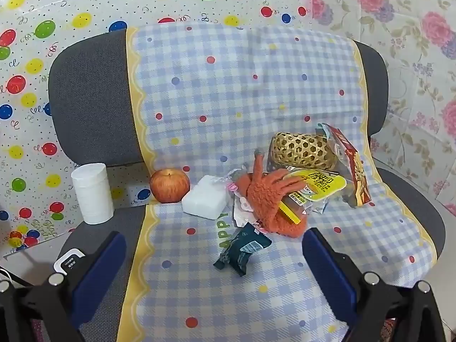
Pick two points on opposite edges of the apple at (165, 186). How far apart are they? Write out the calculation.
Physical span ≈ 8.0 cm
Edge pixels: (150, 186), (189, 186)
Span in pixels = 189 − 150 = 39 px
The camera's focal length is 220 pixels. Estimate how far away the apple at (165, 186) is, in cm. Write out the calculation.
Depth = focal length × physical span ÷ span in pixels = 220 × 8.0 ÷ 39 = 45.1 cm
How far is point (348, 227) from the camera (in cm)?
34.5
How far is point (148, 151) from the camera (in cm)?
42.7
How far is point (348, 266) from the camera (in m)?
0.072
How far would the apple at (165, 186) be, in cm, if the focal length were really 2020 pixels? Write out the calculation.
Depth = focal length × physical span ÷ span in pixels = 2020 × 8.0 ÷ 39 = 414.4 cm
